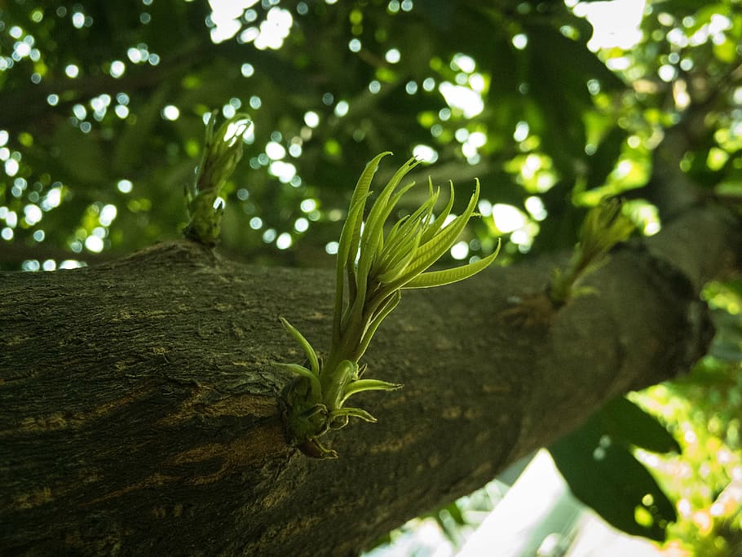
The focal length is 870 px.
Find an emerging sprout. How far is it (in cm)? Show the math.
Pixel: (371, 299)
Endpoints: (298, 444), (430, 184)
Apparent span = sqrt((430 - 298)**2 + (444 - 184)**2) = 292 px
Actual span ~ 9.3 cm
Distance = focal length * actual span / apparent span = 870 * 9.3 / 292 = 27.7 cm
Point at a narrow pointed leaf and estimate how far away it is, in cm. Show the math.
Pixel: (439, 243)
Endpoints: (399, 287), (479, 183)
Apparent span = sqrt((479 - 399)**2 + (287 - 183)**2) = 131 px
Actual span ~ 4.1 cm
Distance = focal length * actual span / apparent span = 870 * 4.1 / 131 = 27.2 cm
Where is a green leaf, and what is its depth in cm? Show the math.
Pixel: (612, 478)
Endpoints: (575, 432), (663, 540)
Apparent span = sqrt((663 - 575)**2 + (540 - 432)**2) = 139 px
Actual span ~ 9.5 cm
Distance = focal length * actual span / apparent span = 870 * 9.5 / 139 = 59.5 cm
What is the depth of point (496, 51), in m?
0.77
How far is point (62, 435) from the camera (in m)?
0.26
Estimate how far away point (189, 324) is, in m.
0.32
